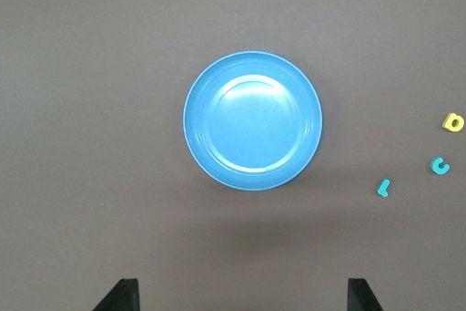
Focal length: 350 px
Estimate the blue plate's real width, not how big it looks in the image.
Options: 0.199 m | 0.110 m
=> 0.199 m
